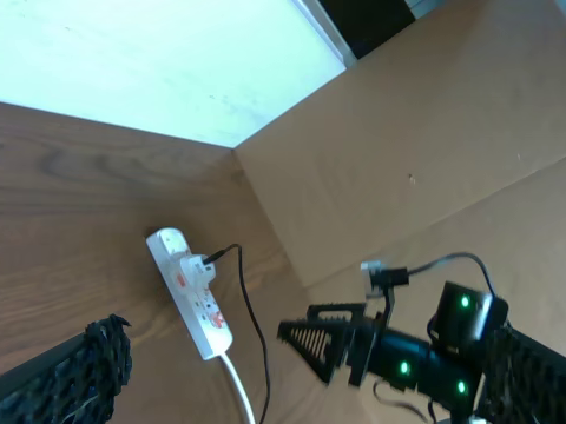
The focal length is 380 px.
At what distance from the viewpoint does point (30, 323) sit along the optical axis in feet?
1.296

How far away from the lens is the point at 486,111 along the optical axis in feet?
2.489

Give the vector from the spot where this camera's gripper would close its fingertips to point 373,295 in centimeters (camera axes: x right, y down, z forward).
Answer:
(9.4, 5.7, 32.0)

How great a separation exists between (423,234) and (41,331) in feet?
2.327

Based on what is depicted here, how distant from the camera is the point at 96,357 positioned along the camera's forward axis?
90 millimetres

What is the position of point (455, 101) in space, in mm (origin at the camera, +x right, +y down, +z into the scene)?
(363, -232, 780)

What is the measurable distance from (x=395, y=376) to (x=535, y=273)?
547mm

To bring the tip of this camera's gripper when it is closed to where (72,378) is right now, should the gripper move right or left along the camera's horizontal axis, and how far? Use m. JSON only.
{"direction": "left", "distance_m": 0.048}

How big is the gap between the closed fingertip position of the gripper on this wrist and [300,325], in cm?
32.3

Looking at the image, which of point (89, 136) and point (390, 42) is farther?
point (390, 42)

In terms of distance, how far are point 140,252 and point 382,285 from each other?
13.73 inches

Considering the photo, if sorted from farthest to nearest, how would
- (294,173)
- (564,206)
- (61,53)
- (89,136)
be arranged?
(294,173), (564,206), (89,136), (61,53)

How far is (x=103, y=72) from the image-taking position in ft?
1.756

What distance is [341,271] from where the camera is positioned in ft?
3.001

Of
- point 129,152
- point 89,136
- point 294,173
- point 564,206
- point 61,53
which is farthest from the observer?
point 294,173

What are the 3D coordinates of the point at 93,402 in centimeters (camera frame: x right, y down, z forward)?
(-4.3, 4.3, 8.9)

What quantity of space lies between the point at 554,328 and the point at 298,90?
2.434 ft

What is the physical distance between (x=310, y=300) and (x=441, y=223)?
365mm

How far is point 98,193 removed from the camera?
0.551 m

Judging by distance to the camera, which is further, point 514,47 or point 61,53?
point 514,47

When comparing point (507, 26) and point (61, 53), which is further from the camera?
point (507, 26)

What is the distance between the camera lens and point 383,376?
1.289 feet

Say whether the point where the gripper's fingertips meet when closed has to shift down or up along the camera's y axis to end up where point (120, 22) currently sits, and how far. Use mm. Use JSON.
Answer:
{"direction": "up", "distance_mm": 262}

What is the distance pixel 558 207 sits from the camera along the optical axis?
0.726m

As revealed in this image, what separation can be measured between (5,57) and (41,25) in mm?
58

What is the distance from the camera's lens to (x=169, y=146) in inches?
29.99

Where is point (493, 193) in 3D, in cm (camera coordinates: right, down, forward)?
(44.0, -3.8, 77.0)
